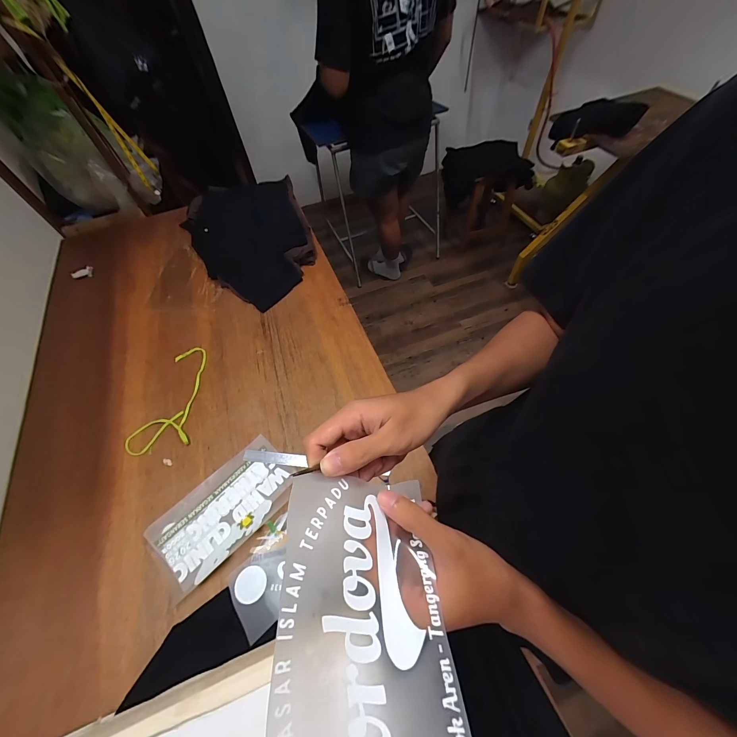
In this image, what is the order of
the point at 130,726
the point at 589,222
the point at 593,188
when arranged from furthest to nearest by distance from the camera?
the point at 593,188 > the point at 130,726 > the point at 589,222

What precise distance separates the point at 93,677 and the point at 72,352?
801 millimetres

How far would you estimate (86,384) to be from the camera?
87.4cm

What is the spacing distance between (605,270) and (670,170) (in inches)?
3.42

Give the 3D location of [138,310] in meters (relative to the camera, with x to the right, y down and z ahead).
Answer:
(-0.722, -0.182, 0.988)

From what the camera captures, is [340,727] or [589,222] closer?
[340,727]

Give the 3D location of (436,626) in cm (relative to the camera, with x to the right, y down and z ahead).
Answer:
(4.4, 16.7, 20.4)

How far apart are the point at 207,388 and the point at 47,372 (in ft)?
1.64

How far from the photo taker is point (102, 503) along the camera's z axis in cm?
69.1

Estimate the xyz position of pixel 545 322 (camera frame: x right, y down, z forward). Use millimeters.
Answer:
(219, -57, 391)

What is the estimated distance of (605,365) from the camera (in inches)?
12.62

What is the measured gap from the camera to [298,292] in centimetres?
97.9

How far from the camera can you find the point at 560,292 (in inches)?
13.29

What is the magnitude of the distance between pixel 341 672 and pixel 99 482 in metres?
0.82

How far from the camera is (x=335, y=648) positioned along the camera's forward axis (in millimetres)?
183

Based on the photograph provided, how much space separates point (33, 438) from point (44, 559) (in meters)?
0.32

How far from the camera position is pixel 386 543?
9.15 inches

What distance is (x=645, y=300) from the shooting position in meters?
0.30

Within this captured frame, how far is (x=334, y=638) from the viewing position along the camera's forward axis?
0.18 metres

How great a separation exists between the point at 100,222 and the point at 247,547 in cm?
135.4

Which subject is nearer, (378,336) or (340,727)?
(340,727)

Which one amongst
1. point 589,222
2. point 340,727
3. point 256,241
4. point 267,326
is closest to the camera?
point 340,727

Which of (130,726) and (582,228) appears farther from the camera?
(130,726)
